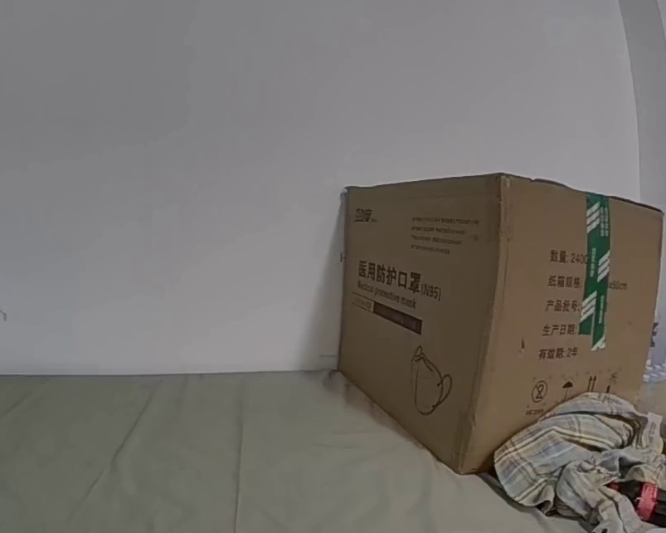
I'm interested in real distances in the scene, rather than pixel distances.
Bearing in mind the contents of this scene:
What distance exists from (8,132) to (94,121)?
8.62 inches

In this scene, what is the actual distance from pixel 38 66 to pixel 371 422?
113.0 centimetres

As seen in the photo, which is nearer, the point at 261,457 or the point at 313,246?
the point at 261,457

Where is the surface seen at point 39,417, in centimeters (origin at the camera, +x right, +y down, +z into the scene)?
(-55.2, 29.5, 75.0)

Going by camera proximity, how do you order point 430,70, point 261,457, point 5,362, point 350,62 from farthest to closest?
1. point 430,70
2. point 350,62
3. point 5,362
4. point 261,457

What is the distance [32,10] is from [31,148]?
0.38 meters

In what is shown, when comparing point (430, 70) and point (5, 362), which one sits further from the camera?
point (430, 70)

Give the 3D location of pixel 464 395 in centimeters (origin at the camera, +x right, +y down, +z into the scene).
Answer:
(23.5, 20.9, 79.4)

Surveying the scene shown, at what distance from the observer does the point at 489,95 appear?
1.43 meters

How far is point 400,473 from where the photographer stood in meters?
0.75

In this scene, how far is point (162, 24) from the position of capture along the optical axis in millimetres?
1047

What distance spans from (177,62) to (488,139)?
94.1 cm

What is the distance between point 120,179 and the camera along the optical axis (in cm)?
104.8

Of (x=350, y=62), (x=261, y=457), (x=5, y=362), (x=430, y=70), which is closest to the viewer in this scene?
(x=261, y=457)

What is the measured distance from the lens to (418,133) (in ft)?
4.40

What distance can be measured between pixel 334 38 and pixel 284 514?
1.14m

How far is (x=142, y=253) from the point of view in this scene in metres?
1.08

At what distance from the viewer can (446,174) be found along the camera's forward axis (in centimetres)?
139.1

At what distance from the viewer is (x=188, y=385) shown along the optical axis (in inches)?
40.77

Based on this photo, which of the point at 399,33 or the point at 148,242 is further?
the point at 399,33

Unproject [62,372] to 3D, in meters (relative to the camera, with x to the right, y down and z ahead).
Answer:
(-0.673, 0.269, 1.031)

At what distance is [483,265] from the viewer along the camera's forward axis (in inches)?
30.19

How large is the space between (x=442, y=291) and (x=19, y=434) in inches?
32.08
